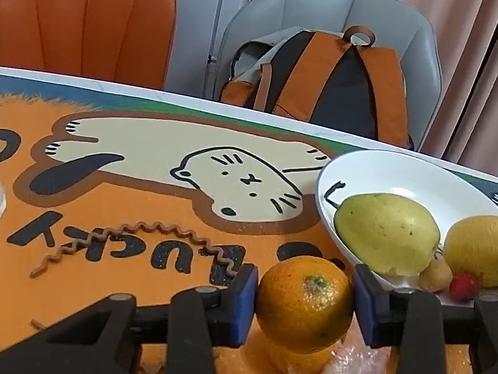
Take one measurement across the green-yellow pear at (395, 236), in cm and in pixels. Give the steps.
Real size ≈ 7.8 cm
Edges: (344, 200), (430, 260)
Apparent size = √((430 - 344)² + (260 - 200)²) = 105 px
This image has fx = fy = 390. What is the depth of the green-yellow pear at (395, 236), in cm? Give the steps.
Distance = focal length · real size / apparent size = 390 · 7.8 / 105 = 29.0 cm
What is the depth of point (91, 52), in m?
0.84
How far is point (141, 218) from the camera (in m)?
0.28
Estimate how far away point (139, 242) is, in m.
0.26
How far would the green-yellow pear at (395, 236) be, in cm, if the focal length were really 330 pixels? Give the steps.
Distance = focal length · real size / apparent size = 330 · 7.8 / 105 = 24.5 cm
